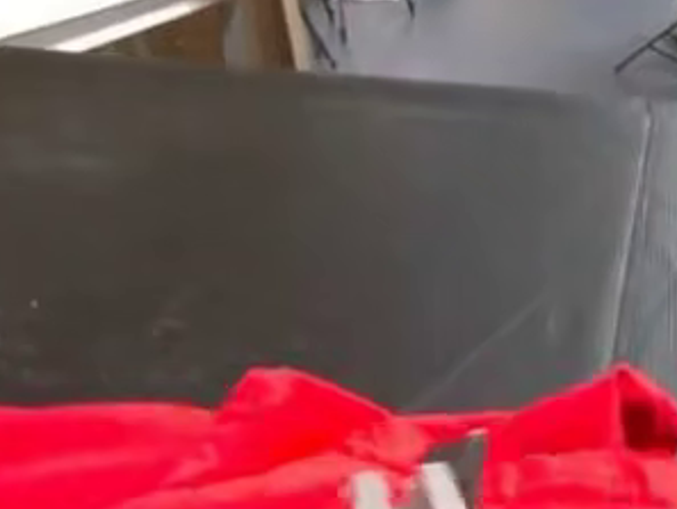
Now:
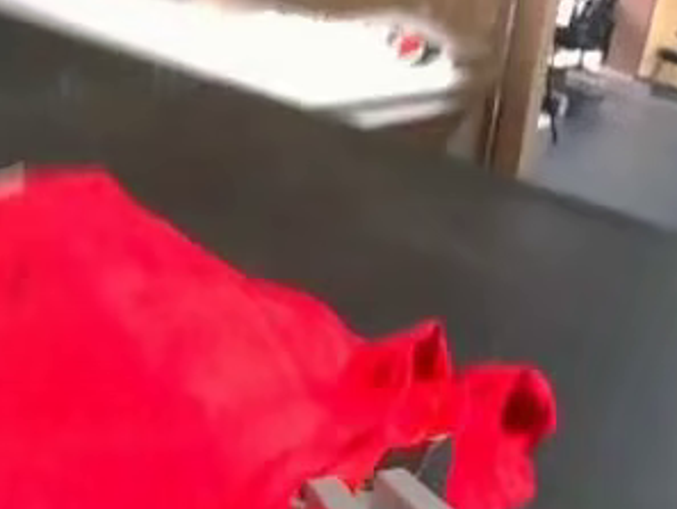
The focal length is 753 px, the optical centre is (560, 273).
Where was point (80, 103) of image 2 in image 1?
out of view
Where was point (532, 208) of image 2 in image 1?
[205, 94]
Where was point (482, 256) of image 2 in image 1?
[114, 162]
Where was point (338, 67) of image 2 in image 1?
out of view
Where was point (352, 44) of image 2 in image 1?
out of view
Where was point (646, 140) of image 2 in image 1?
out of view
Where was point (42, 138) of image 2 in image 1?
out of view
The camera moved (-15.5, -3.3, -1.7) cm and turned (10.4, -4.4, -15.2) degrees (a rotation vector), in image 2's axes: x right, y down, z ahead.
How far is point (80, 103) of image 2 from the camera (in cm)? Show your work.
Match in image 1: out of view, so can't triangulate
Depth ≈ 55.2 cm
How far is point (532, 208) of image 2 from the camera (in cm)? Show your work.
Match in image 1: (205, 94)
Lens distortion: small
Without the rotation = (205, 94) rotated by (-10.4, 4.4, 15.2) degrees = (321, 162)
Disparity in x = 321 - 532 = -211 px
Pixels from centre = 321 - 560 = -239 px
Depth = (focal length * move right - pixels from centre * move ahead) / disparity = (753 * (-15.5) - (-239) * (-1.7)) / (-211) = (-11671.5 - 406.3) / (-211) = -12077.8 / (-211) = 57.2 cm
